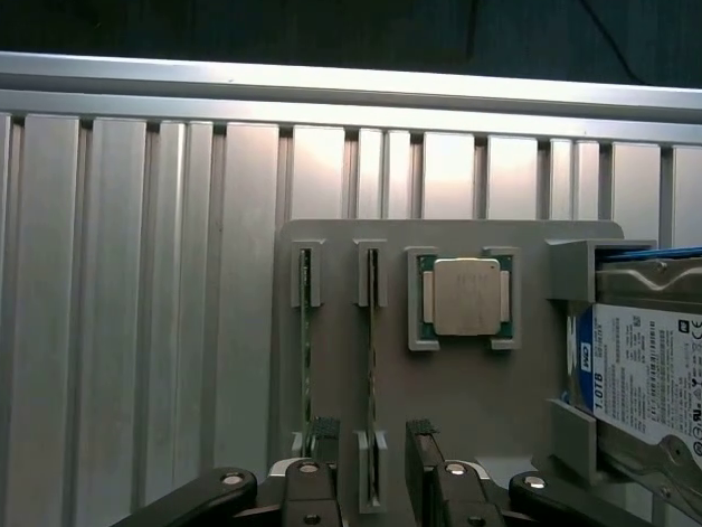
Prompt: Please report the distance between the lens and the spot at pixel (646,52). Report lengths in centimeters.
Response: 119.9 centimeters, roughly.

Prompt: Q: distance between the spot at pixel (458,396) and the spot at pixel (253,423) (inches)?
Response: I get 4.8 inches.

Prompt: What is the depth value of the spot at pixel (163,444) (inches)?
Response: Roughly 10.1 inches.

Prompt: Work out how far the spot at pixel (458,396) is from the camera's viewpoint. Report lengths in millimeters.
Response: It's roughly 258 millimeters from the lens.

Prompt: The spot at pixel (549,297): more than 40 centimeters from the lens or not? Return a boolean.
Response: false

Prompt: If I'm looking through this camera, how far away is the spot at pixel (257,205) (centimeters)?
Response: The spot at pixel (257,205) sits about 26.4 centimeters away.

